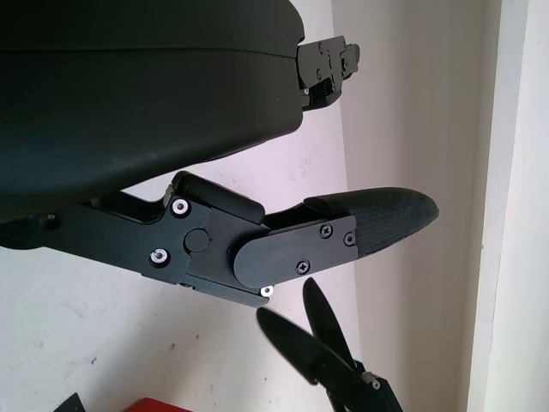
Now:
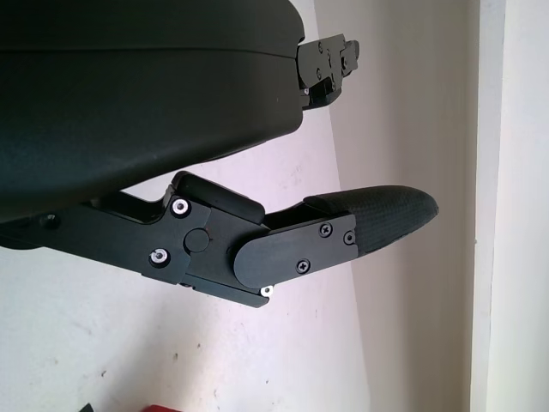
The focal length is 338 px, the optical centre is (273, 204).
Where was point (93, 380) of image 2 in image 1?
[82, 368]
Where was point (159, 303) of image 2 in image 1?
[158, 288]
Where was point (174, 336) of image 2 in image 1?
[171, 325]
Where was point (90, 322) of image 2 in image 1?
[81, 303]
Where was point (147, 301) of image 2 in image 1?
[144, 285]
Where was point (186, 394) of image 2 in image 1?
[181, 388]
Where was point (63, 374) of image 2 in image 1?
[48, 359]
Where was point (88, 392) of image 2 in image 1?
[76, 380]
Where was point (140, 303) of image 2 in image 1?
[137, 287]
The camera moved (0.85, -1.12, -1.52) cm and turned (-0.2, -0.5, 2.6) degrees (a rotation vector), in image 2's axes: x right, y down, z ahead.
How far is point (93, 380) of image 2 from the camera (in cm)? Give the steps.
Match in image 1: (82, 368)
Lens distortion: small
Corrected for the turn = (82, 368) rotated by (0.2, 0.5, -2.6) degrees = (94, 374)
Shift in y = 374 - 380 = -6 px, too small to triangulate
Depth ≈ 17.7 cm
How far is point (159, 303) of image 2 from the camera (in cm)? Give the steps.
Match in image 1: (158, 288)
Lens distortion: small
Corrected for the turn = (158, 288) rotated by (0.2, 0.5, -2.6) degrees = (165, 292)
Shift in y = 292 - 303 = -11 px
Pixels from centre = 292 - 204 = 88 px
Depth = (focal length × move down - pixels from centre × move ahead) / shift = (338 × (-1.12) - 88 × (-1.52)) / (-11) = (-378.56 - (-133.76)) / (-11) = -244.8 / (-11) = 22.3 cm
